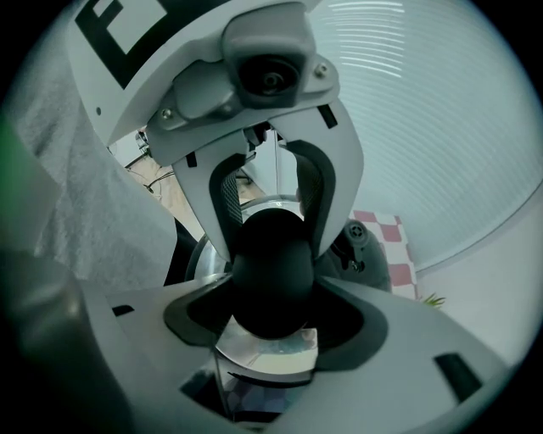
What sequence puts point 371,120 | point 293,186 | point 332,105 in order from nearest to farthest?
point 332,105
point 371,120
point 293,186

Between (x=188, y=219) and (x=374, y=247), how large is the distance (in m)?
1.658

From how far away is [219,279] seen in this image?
7.4 cm

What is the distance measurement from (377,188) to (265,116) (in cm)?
54.0

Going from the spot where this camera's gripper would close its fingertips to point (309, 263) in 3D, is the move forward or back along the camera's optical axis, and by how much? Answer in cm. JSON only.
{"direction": "back", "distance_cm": 2.3}

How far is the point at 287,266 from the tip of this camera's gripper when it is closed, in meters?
0.036

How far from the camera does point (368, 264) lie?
94 millimetres

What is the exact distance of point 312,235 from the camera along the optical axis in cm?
10.5

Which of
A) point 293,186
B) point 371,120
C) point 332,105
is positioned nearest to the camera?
point 332,105

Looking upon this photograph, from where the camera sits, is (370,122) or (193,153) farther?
(370,122)

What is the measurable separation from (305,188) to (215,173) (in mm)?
76

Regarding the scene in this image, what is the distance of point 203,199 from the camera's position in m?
0.091

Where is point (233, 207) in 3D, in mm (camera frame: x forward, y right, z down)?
(113, -36, -7)

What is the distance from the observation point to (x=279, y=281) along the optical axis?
0.246ft

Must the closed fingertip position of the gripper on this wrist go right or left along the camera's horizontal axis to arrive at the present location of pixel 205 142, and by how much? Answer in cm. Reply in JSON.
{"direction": "left", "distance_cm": 3.5}

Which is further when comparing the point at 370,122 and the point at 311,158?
the point at 370,122

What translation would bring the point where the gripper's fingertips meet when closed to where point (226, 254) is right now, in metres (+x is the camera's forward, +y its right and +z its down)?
(0.004, -0.036, -0.017)

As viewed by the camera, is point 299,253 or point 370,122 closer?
point 299,253

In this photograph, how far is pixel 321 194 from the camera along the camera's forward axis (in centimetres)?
9.3

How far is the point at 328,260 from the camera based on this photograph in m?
0.102

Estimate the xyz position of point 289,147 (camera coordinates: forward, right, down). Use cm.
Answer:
(7.7, 1.1, -4.3)

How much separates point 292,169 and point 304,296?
85.0 centimetres

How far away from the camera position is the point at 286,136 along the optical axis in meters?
0.071

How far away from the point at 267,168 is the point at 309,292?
1.143m

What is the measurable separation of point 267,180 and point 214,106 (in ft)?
4.084

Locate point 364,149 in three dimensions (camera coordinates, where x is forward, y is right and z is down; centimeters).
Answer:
(38.3, 33.4, -23.9)

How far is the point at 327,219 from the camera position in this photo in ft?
0.321
